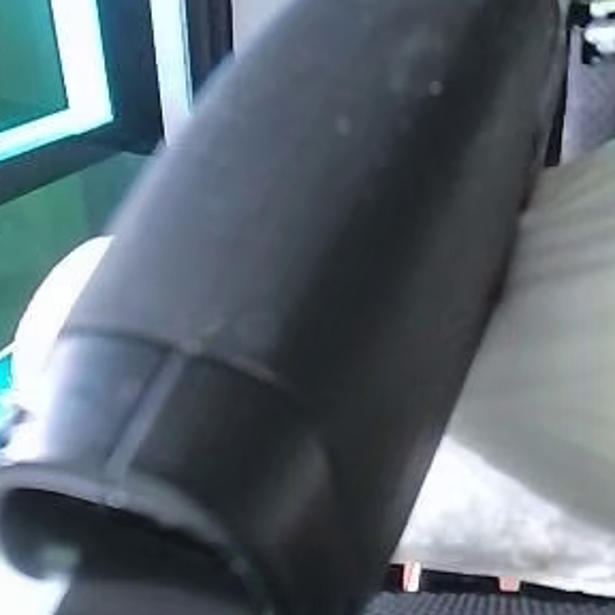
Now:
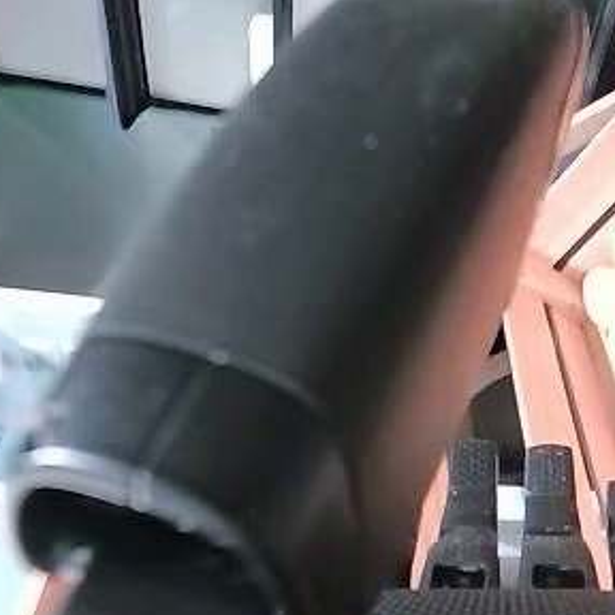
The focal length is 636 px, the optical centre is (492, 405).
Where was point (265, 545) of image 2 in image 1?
on the gripper
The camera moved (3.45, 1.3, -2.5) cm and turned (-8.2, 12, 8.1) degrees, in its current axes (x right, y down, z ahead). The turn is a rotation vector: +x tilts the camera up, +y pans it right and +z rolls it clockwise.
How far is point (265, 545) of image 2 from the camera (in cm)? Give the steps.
Match in image 1: it moves with the camera, so can't triangulate
Estimated depth: about 5.2 cm
